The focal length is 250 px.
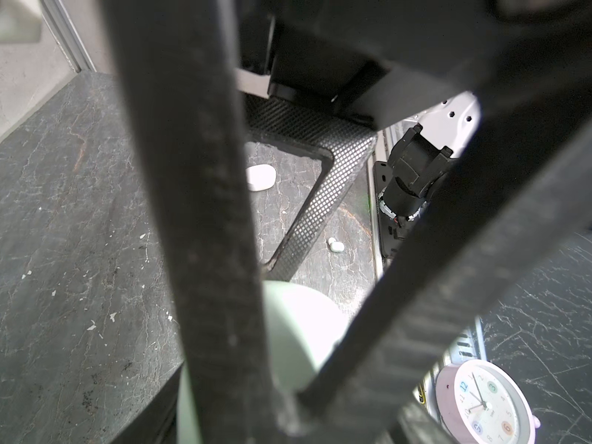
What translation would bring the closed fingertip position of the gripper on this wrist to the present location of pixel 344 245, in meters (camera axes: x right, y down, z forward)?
(0.084, -0.013, 0.316)

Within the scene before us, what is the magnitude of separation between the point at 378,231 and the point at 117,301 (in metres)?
0.404

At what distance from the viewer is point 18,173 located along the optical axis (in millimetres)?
408

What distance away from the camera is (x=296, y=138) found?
96mm

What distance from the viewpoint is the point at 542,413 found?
32.5cm

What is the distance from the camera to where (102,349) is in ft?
0.981

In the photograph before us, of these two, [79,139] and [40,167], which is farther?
[79,139]

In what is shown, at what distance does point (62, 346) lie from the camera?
295 mm

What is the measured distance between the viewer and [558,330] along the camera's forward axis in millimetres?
381

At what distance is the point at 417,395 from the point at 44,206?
600 millimetres

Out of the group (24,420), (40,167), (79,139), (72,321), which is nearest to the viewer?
(24,420)

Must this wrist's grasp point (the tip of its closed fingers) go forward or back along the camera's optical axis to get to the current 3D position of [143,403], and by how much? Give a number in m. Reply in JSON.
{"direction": "forward", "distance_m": 0.183}

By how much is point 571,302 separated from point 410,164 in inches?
12.88

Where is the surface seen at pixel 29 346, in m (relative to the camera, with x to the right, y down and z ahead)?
(-0.322, 0.140, 0.290)

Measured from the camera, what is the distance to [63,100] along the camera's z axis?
1.684 feet

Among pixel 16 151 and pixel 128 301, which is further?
pixel 16 151

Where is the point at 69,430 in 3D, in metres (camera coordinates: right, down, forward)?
(-0.239, 0.205, 0.260)

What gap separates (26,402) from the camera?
0.266 metres

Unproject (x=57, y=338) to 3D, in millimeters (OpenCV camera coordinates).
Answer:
(-295, 134, 298)

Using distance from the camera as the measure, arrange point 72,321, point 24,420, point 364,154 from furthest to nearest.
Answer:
point 72,321, point 24,420, point 364,154

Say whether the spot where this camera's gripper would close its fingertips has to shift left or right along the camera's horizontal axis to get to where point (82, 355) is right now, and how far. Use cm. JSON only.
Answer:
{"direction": "left", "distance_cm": 25.2}

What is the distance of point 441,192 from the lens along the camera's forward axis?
35mm

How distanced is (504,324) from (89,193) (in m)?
0.675

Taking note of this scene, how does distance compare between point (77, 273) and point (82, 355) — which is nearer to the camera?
point (82, 355)

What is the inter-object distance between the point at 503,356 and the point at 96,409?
502 mm

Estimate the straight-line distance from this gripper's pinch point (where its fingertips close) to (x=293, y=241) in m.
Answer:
0.040

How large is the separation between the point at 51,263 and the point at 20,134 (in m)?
0.310
